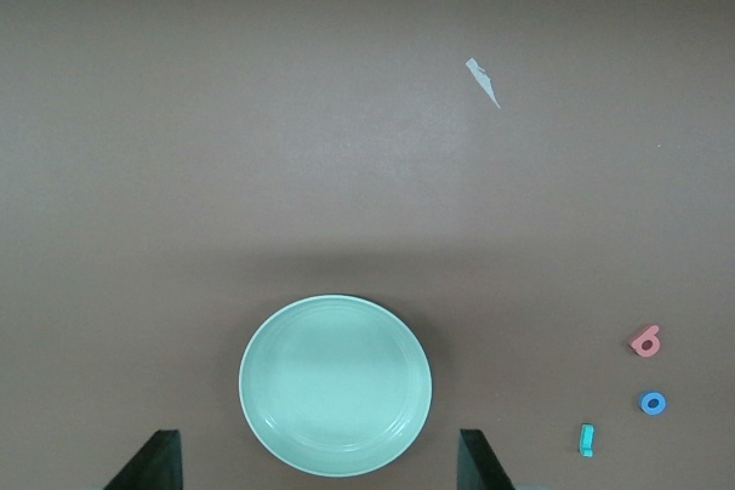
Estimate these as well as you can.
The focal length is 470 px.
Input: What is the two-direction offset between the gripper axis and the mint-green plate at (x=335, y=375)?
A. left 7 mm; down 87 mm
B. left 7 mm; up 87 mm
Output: A. left 7 mm; down 87 mm
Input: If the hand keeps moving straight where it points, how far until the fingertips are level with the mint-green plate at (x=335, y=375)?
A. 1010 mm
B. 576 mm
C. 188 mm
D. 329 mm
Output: D. 329 mm
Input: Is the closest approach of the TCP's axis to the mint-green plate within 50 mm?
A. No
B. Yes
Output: A. No
